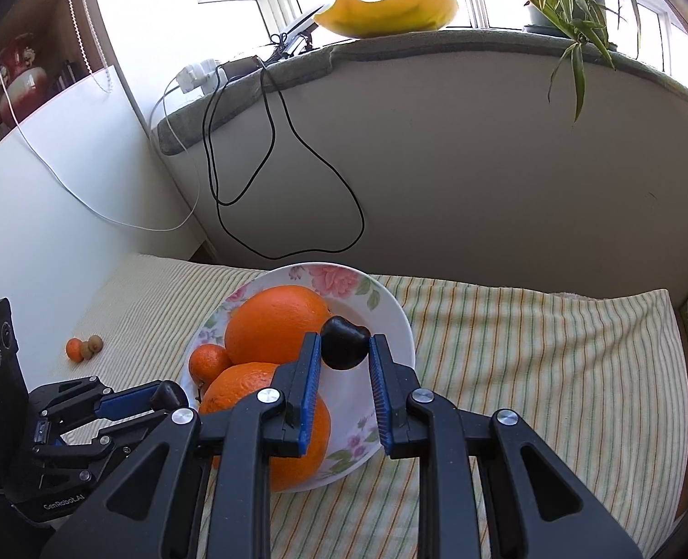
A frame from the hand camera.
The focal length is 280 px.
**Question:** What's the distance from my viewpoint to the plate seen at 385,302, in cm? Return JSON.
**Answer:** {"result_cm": 19.4}

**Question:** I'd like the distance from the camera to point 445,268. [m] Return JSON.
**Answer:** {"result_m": 0.459}

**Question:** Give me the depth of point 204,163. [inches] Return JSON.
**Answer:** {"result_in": 17.9}

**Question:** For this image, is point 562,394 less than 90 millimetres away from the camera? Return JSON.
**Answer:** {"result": false}

